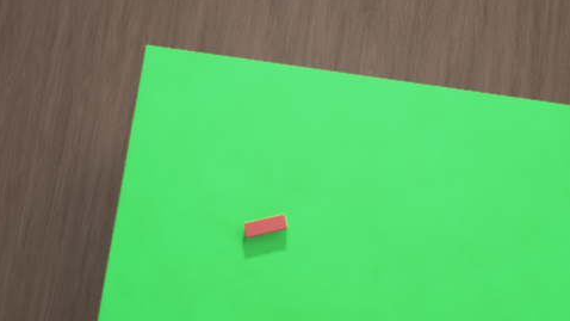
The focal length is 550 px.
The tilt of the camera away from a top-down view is 9°.
